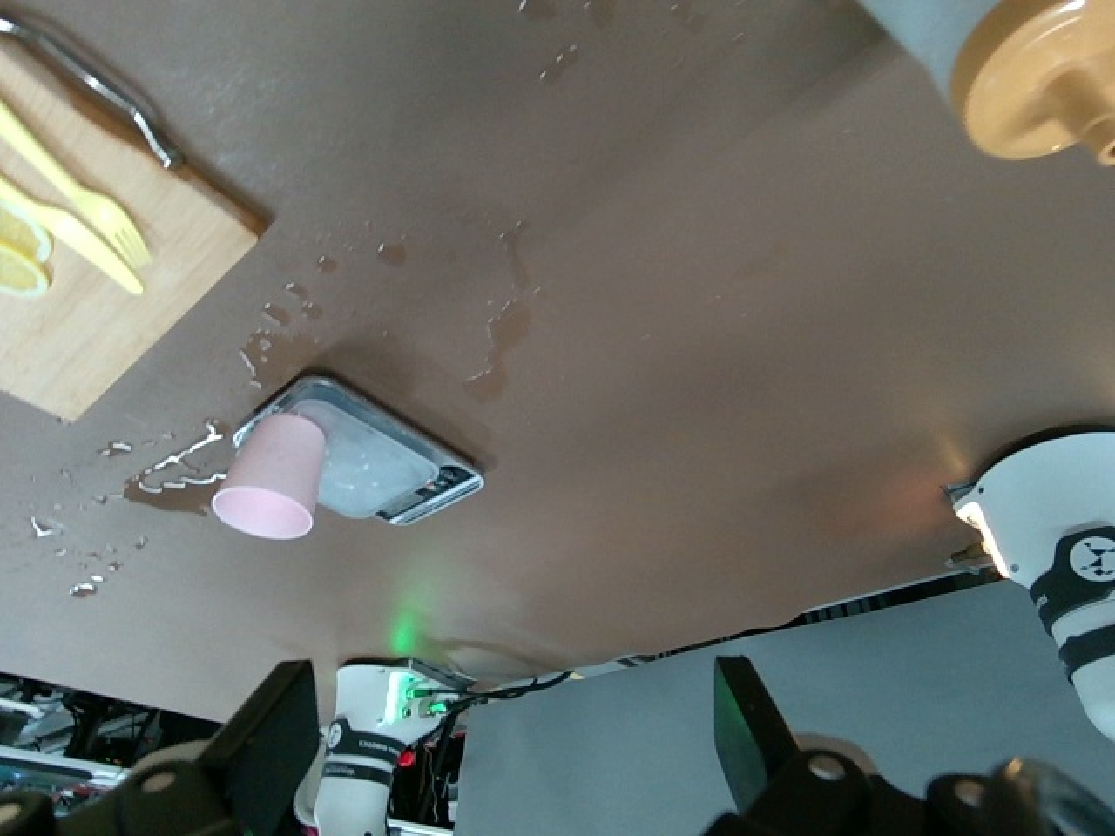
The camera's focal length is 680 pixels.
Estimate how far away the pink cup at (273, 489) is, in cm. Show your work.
Real size ≈ 10.1 cm
Endpoints: (251, 534), (308, 420)
Size in the image = √((308 - 251)² + (534 - 420)²) = 127 px
Distance = focal length · real size / size in the image = 680 · 10.1 / 127 = 54.1 cm
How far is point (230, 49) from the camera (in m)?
0.371
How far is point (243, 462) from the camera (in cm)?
52.1
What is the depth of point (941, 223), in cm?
43.8
